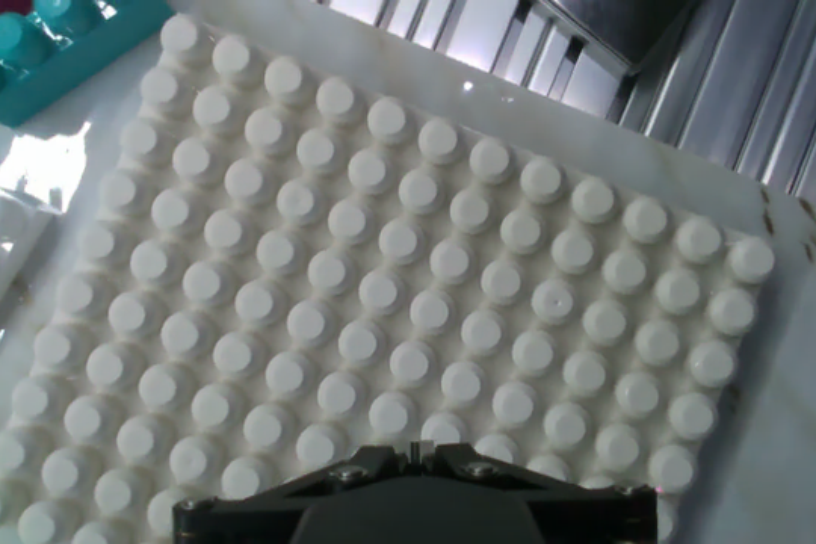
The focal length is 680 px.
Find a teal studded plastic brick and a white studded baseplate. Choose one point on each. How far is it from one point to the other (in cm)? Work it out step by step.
Teal studded plastic brick: pixel (49, 47), depth ≈ 39.2 cm
White studded baseplate: pixel (360, 280), depth ≈ 39.8 cm
Offset in the image plane ≈ 22.2 cm
Depth offset = 39.8 − 39.2 = 0.6 cm
Total distance = √(offset in the image plane² + depth offset²) = √(22.2² + 0.6²) = 22.2 cm
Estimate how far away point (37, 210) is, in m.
0.416
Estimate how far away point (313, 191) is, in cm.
39.5
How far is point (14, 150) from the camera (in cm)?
43.0
